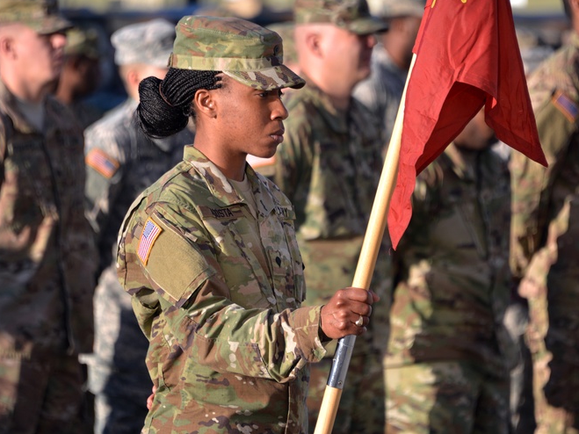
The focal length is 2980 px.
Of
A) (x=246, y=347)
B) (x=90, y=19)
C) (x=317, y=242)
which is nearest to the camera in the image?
(x=246, y=347)

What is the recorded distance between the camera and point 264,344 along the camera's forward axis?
6971 mm

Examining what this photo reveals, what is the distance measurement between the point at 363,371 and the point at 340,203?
2.26 feet

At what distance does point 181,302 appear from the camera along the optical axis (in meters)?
7.16

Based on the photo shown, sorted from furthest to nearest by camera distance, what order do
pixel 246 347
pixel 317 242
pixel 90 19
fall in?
pixel 90 19 > pixel 317 242 > pixel 246 347

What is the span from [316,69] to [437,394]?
5.00ft

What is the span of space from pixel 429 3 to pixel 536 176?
14.4 feet

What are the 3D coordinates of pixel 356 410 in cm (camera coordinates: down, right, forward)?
(76, 26, 1164)

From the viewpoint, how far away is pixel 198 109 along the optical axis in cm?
766

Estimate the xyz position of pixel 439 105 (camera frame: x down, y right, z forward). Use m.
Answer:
(-0.29, 0.40, 7.87)

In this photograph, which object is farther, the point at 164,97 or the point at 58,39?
the point at 58,39

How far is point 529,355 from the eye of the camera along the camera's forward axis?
1622 centimetres

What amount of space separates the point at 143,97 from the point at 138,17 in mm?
18220

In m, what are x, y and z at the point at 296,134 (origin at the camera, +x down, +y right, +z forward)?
(-0.32, 0.03, 11.70)

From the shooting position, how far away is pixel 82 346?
1194 centimetres

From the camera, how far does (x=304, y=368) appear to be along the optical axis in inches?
304

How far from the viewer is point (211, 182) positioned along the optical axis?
24.9ft

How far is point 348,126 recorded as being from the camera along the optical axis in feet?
39.7

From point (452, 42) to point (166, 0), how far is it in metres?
27.3

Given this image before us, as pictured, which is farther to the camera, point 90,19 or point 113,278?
point 90,19

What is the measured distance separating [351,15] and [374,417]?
1.76 metres

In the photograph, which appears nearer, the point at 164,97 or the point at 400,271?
the point at 164,97

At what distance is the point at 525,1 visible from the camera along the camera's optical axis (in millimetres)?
32993
